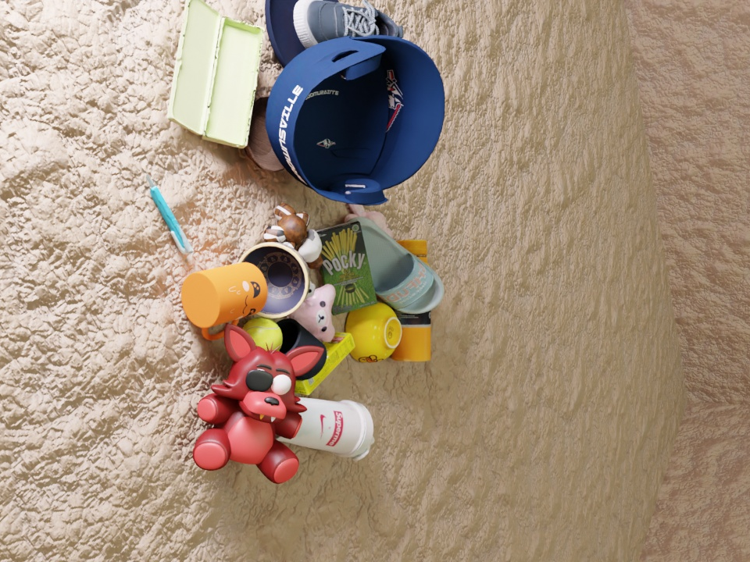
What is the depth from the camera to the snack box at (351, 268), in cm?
122.5
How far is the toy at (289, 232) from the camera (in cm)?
114.6
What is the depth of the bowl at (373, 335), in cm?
130.8
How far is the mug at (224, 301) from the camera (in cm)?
101.4
